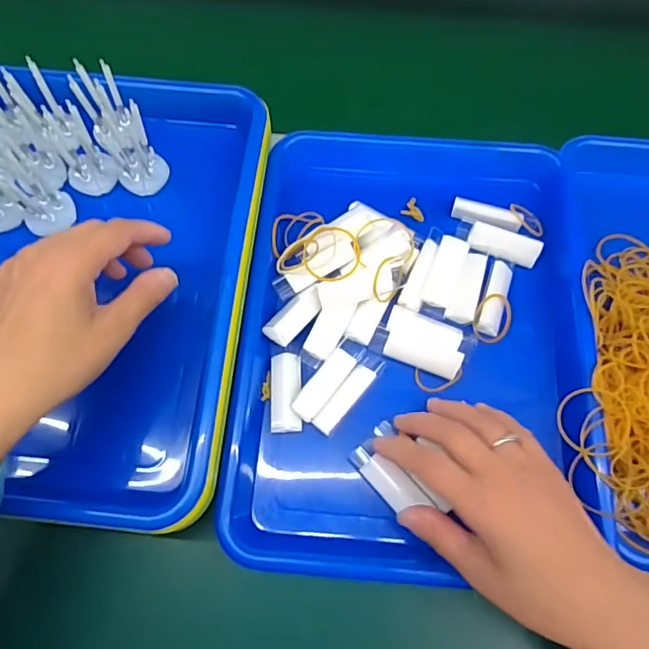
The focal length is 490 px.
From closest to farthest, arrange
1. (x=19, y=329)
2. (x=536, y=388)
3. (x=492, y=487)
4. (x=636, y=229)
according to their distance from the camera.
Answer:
1. (x=19, y=329)
2. (x=492, y=487)
3. (x=536, y=388)
4. (x=636, y=229)

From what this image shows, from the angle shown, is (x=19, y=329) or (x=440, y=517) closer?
(x=19, y=329)

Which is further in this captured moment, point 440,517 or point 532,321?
point 532,321

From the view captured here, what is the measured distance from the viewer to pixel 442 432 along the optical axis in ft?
0.98

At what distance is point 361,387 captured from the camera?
34.7 centimetres

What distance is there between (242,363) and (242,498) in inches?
3.52

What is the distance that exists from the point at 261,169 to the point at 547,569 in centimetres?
31.7

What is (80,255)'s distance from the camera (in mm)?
259

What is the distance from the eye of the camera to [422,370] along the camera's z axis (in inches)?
14.40

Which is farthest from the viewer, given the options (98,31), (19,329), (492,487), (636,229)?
(98,31)

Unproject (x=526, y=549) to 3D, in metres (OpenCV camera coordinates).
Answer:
(0.105, 0.117, 0.256)

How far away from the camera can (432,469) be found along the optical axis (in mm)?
282

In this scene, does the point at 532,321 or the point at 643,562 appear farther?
the point at 532,321

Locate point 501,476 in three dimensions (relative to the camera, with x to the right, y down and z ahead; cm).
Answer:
(10.0, 8.6, 27.7)

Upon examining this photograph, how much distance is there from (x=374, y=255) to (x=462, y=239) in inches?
3.11

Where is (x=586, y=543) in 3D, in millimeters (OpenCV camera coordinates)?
(134, 112, 252)

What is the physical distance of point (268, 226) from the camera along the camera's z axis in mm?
382

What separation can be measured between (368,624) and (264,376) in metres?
0.21

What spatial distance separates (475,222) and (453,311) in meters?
0.08

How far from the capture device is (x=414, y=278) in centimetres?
37.7

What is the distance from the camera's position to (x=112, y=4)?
4.654 ft

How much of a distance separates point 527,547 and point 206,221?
1.130ft

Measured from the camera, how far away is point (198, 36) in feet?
5.32
